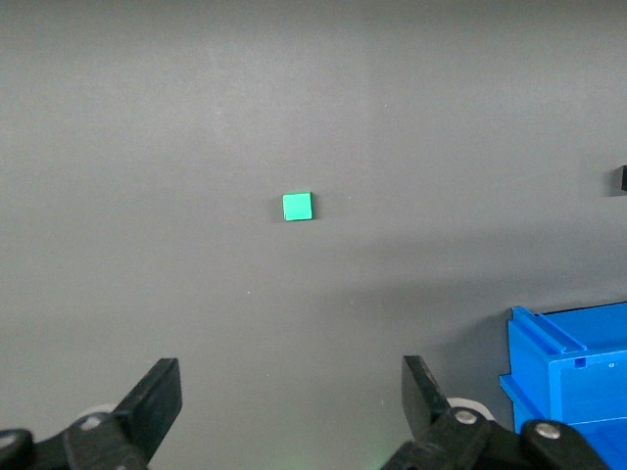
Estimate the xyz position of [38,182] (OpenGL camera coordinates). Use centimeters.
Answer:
(-41.2, 8.4, -55.8)

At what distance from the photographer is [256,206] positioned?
0.559 meters

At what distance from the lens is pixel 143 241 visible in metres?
0.574

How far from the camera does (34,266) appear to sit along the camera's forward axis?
1.923ft

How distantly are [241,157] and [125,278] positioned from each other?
10.38 inches

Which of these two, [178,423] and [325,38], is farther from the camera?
[178,423]

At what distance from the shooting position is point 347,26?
50.5cm

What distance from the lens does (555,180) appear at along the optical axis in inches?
21.30

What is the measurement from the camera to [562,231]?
556 millimetres

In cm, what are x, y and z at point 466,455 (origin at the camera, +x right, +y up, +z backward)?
(3.6, -5.2, -9.0)

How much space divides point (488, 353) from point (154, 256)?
544mm

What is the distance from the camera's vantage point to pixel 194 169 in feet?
1.803

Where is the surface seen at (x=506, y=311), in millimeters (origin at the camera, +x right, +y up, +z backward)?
(293, -112, -584)

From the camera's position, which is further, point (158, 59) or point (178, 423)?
point (178, 423)

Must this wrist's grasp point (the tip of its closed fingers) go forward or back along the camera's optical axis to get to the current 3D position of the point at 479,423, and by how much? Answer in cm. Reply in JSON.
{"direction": "back", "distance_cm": 6.2}

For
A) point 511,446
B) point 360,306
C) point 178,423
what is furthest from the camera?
point 178,423

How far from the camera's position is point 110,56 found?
0.519 m

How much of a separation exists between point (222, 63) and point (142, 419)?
504 mm

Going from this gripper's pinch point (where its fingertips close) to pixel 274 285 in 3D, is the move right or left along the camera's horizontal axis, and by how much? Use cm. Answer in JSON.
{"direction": "left", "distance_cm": 5.4}

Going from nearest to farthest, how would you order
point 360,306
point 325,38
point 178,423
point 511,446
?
point 511,446, point 325,38, point 360,306, point 178,423

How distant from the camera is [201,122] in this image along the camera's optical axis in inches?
21.08

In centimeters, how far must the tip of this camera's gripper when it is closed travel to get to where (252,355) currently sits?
47.2

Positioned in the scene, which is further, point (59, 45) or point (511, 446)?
point (59, 45)

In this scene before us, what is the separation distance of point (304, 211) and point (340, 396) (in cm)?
31.1

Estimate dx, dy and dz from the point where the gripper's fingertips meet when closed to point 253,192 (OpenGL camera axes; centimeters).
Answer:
(-8.2, 13.1, -39.1)

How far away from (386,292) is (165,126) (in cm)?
40.5

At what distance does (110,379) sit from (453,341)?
22.19 inches
